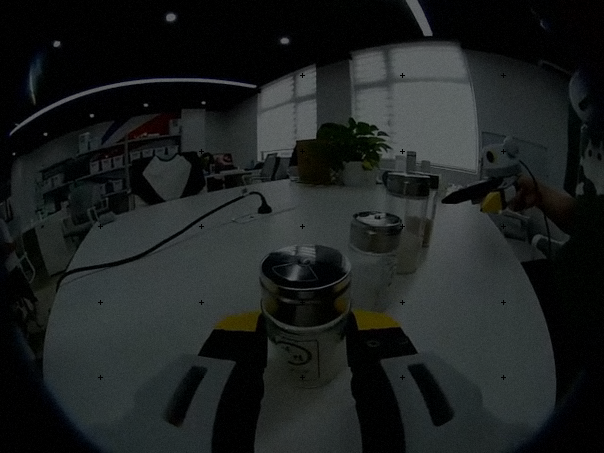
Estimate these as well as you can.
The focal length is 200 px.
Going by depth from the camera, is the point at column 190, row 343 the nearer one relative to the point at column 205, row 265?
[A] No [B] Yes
B

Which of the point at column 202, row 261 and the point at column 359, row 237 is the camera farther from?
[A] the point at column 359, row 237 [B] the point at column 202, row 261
B

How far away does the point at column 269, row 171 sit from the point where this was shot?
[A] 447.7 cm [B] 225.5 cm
B

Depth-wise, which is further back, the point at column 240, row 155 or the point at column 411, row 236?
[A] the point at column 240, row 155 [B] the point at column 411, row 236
A

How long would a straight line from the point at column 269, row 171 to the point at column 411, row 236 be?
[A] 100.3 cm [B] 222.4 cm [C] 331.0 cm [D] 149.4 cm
B

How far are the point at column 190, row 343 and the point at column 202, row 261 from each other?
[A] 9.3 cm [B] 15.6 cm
B

